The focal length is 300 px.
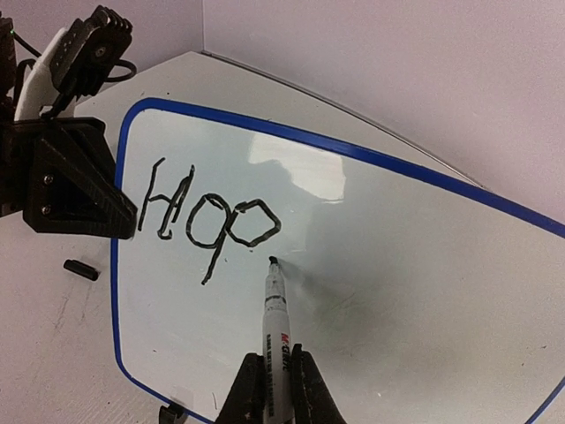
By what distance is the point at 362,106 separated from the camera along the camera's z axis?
0.53 m

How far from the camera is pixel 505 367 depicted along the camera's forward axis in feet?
0.41

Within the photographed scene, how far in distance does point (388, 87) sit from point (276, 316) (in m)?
0.48

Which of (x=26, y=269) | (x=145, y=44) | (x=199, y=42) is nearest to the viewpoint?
(x=26, y=269)

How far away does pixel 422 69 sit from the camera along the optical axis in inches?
16.10

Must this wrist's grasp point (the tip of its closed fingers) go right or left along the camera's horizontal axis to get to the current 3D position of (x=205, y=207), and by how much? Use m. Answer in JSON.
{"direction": "left", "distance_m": 0.038}

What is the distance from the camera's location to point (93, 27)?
0.12 m

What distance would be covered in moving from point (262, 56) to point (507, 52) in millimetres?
470

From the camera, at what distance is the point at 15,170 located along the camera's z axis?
0.14 meters

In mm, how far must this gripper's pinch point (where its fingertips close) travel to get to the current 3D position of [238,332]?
73

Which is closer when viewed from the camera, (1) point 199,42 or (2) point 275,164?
(2) point 275,164

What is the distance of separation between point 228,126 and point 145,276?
10.4 centimetres

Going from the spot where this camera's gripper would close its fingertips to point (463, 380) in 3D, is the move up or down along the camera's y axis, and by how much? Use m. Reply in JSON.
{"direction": "down", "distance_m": 0.044}

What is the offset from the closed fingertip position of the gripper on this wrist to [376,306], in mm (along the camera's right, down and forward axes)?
(46, -5, 43)

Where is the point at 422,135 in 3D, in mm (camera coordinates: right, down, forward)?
(256, -134, 483)

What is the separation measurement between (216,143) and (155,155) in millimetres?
37

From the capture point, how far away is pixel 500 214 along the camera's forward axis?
0.11m

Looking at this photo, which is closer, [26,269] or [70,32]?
[70,32]

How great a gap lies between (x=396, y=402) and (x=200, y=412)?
0.457ft

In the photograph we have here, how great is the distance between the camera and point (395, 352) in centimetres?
13.9

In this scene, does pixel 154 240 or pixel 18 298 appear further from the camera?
pixel 18 298

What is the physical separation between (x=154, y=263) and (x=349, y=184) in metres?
0.12

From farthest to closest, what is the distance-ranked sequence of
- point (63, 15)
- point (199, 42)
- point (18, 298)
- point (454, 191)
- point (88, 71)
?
point (199, 42) > point (63, 15) > point (18, 298) > point (88, 71) > point (454, 191)

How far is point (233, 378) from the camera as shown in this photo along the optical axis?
171mm

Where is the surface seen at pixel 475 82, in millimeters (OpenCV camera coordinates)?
(300, -195, 363)

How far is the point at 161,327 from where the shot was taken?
17.8cm

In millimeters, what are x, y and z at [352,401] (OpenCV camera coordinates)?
(45, 111, 152)
